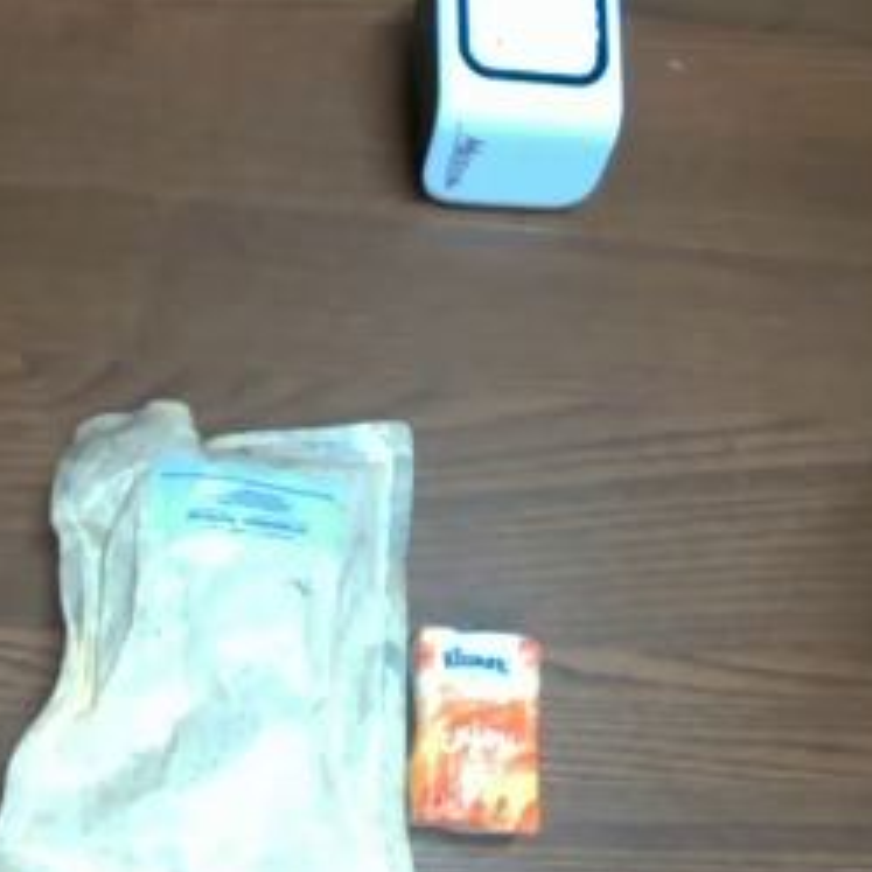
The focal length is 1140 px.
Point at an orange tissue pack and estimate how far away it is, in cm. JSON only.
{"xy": [478, 667], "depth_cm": 44.4}
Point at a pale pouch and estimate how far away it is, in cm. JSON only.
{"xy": [197, 856], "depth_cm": 40.0}
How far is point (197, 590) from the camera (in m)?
0.422
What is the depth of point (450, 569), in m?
0.488
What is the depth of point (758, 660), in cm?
50.1
